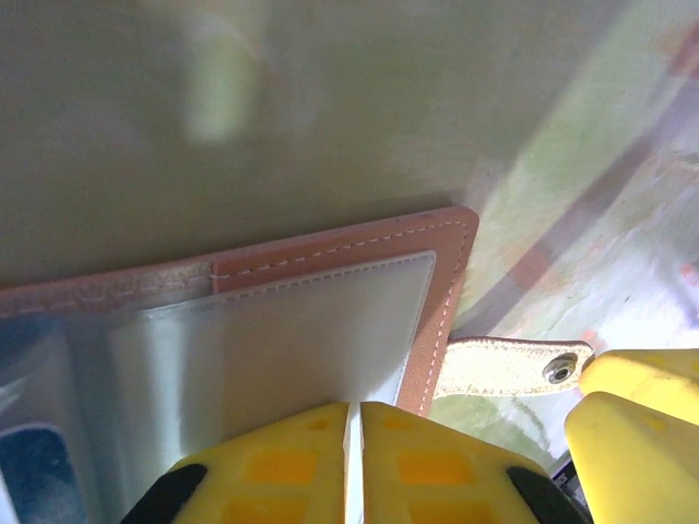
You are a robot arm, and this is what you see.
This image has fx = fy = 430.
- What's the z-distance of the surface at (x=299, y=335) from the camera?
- Looks like 74 millimetres.
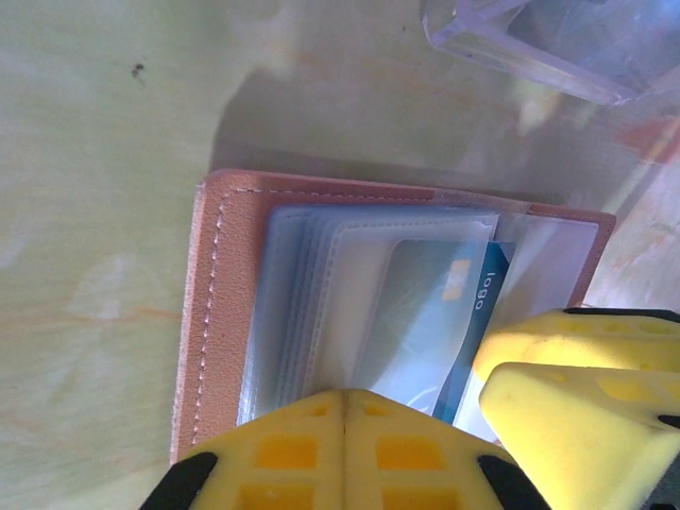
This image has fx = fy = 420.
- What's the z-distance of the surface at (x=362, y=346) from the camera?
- Looks like 91 millimetres.
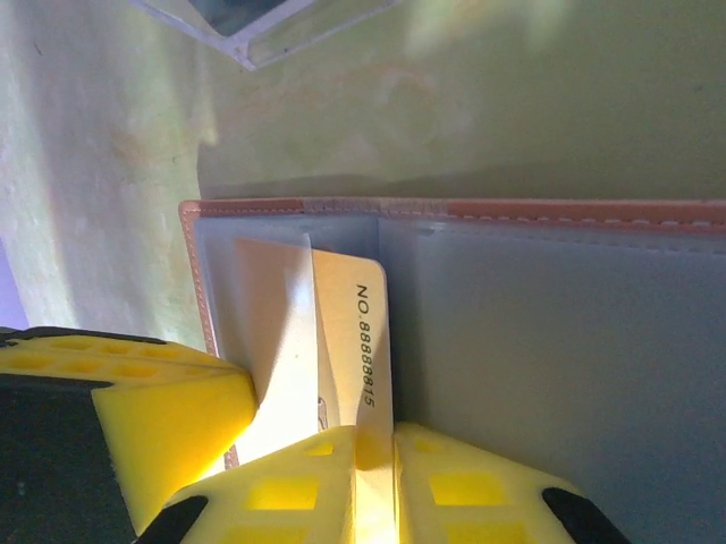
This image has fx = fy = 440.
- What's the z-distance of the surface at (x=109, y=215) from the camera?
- Looks like 206 millimetres.
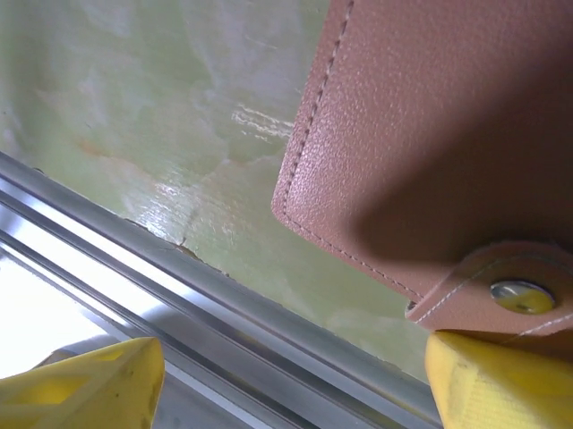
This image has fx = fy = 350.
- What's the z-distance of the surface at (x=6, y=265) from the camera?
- Looks like 206 millimetres.
